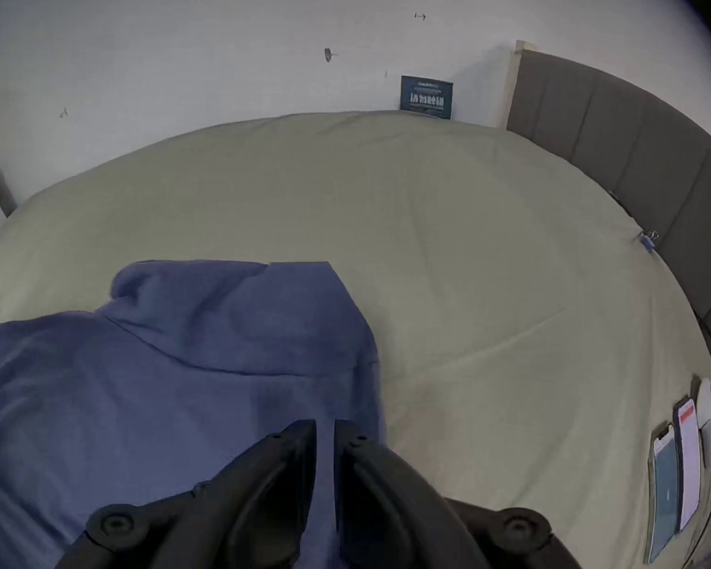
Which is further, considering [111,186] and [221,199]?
[111,186]

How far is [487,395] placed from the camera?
0.485 ft

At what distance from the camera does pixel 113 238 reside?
0.240m

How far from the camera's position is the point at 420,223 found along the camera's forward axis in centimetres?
25.9

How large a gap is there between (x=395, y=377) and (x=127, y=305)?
220mm

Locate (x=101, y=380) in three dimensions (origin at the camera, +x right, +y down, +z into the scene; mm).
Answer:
(-191, 70, 128)

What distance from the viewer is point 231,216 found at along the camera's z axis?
0.262 meters

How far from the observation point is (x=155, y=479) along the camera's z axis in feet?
0.330

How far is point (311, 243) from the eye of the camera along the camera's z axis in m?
0.231

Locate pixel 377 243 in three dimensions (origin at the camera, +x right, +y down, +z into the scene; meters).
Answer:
(0.020, -0.037, 0.235)

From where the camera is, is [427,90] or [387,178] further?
[427,90]

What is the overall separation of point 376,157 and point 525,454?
0.401 m

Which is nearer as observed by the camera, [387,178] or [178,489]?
[178,489]

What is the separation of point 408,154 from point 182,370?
417 millimetres

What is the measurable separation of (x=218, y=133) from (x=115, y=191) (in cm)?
31.4

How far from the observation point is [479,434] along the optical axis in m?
0.131

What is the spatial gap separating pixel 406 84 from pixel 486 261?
0.748 meters

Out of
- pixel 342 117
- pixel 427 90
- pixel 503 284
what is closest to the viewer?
pixel 503 284

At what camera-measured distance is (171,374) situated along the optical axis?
0.145 metres

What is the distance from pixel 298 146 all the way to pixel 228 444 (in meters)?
0.444

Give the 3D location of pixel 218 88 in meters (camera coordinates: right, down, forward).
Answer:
(-0.384, -0.602, 0.587)

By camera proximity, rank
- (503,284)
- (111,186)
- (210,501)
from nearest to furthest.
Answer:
(210,501) → (503,284) → (111,186)

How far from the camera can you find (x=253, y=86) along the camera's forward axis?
0.613 meters
